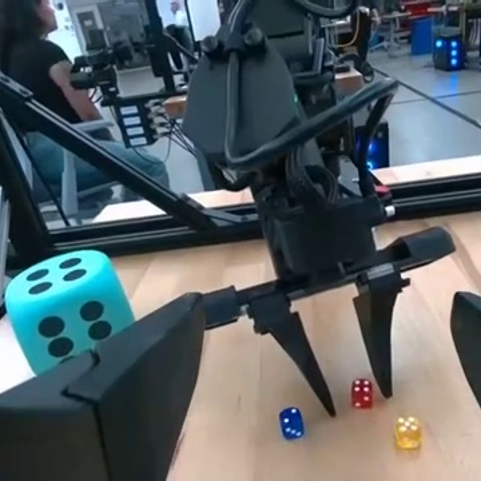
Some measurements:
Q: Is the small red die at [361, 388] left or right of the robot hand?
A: Confirmed: right.
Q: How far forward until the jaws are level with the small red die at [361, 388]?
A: The small red die at [361, 388] is 5.5in ahead.
